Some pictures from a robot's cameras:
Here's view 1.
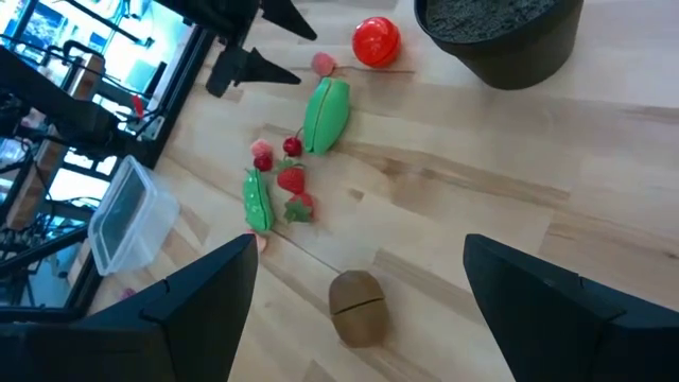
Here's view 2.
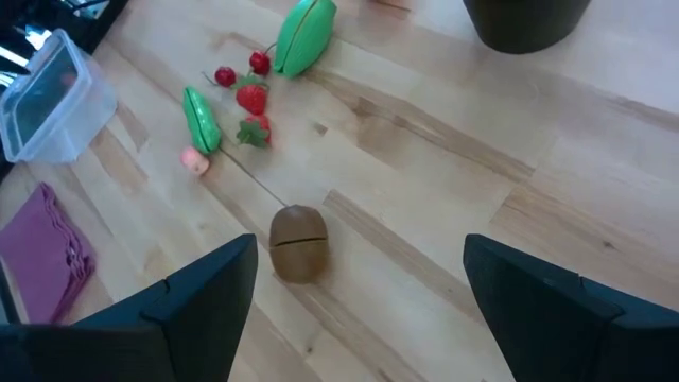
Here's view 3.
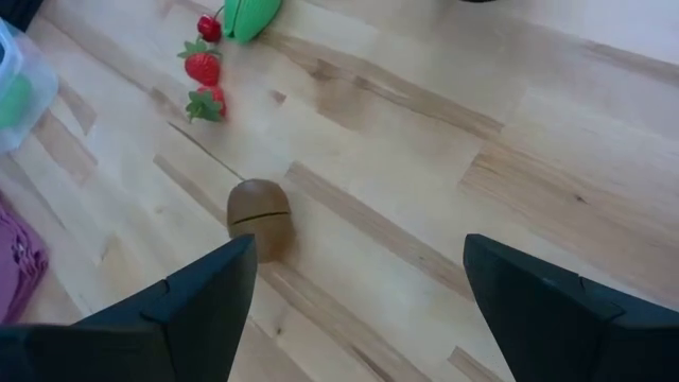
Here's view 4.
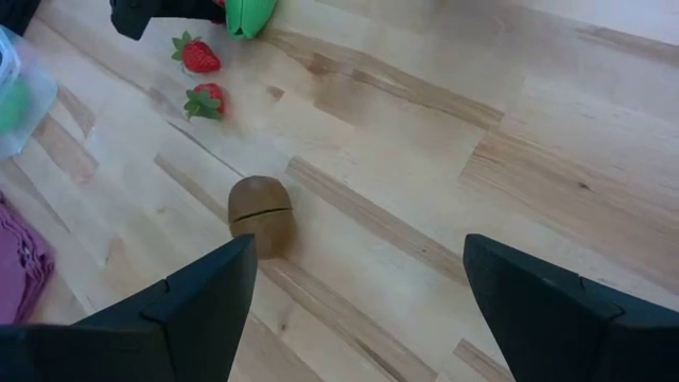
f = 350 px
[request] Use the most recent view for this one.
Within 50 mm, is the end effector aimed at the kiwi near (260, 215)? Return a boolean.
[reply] False
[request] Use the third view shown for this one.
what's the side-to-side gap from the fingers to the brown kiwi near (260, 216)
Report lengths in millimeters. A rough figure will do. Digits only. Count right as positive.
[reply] -68
